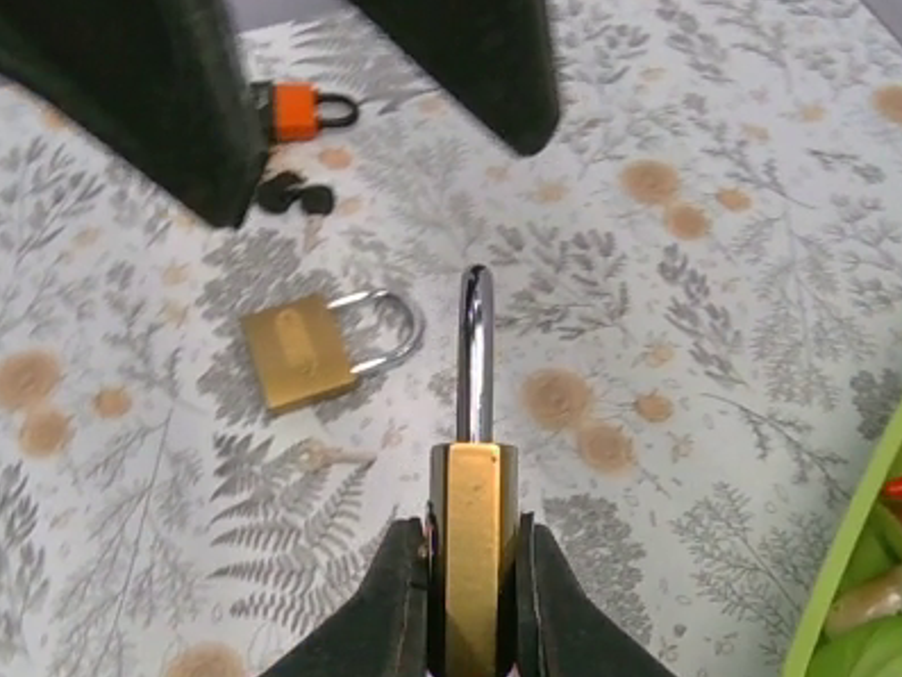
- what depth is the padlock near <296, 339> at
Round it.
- 50 centimeters
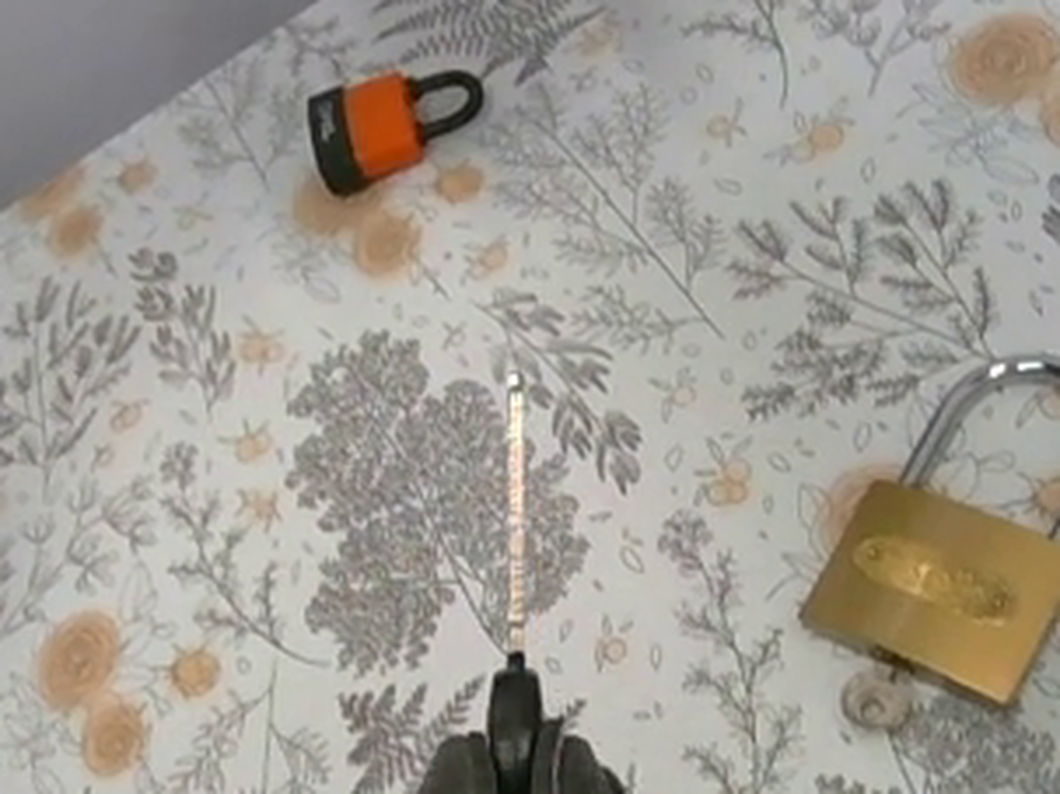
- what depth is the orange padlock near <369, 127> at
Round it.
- 55 centimeters
